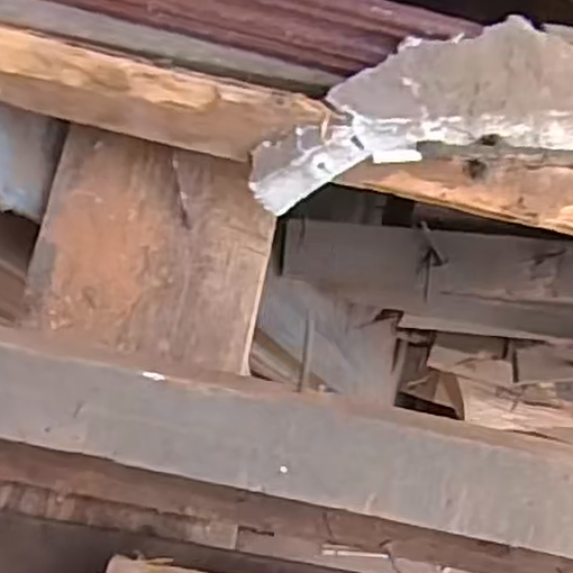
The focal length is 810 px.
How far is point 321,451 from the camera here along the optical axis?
321mm

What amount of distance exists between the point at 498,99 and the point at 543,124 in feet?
0.09

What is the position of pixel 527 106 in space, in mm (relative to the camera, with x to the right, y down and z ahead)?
(125, -93, 420)

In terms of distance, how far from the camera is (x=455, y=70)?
1.376 feet

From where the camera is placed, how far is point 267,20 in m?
0.44

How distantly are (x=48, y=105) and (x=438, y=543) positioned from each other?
0.939 ft

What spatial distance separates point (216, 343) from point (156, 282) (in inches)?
1.91

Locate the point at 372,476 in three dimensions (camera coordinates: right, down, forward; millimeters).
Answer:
(35, 77, 320)

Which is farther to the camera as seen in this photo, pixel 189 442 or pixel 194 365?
pixel 194 365

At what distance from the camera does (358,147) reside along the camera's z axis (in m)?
0.41

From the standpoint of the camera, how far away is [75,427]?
0.33 metres

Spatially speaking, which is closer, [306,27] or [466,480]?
[466,480]

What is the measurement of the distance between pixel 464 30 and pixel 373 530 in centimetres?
25.8

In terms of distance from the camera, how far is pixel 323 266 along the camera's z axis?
2.645ft

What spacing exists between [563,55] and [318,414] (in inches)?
9.39

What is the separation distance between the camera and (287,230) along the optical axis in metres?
0.69

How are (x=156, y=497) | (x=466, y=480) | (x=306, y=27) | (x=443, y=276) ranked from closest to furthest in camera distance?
1. (x=466, y=480)
2. (x=156, y=497)
3. (x=306, y=27)
4. (x=443, y=276)

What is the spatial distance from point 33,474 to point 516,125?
0.982 ft

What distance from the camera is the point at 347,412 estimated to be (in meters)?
0.32

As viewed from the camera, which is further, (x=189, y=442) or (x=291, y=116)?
(x=291, y=116)

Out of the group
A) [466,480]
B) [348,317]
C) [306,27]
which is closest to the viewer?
[466,480]

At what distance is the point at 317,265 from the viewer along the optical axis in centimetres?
80.6

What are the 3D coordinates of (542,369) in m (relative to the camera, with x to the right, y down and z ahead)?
(0.233, 0.075, 0.723)
